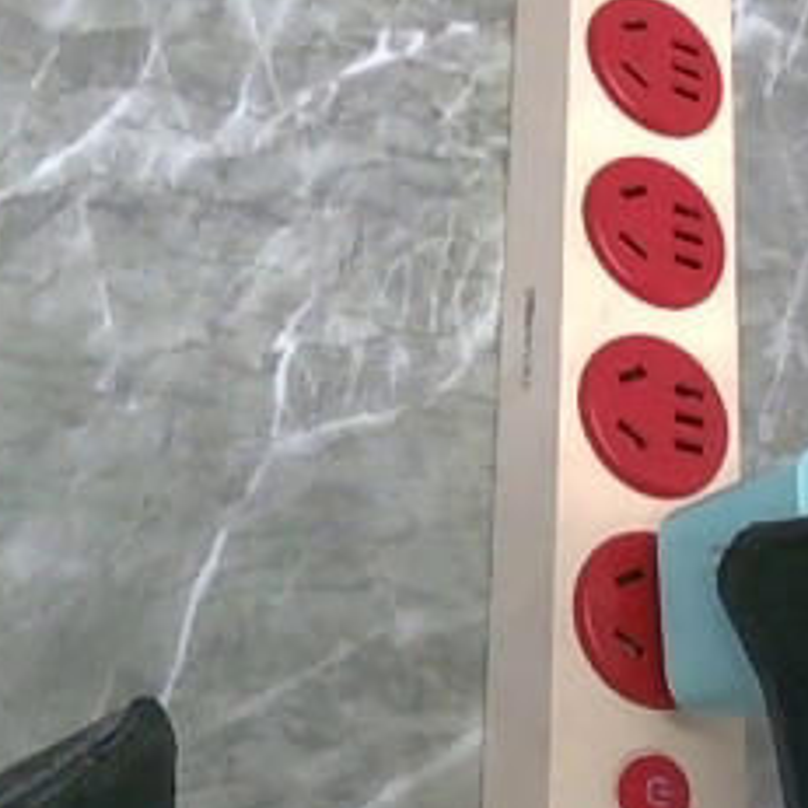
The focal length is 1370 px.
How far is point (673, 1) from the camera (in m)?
0.326
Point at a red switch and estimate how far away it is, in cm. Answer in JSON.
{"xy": [659, 792], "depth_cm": 26.4}
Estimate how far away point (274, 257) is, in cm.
28.7
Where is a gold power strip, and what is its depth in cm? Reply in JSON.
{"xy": [624, 407], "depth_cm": 28.4}
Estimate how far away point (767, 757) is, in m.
0.318
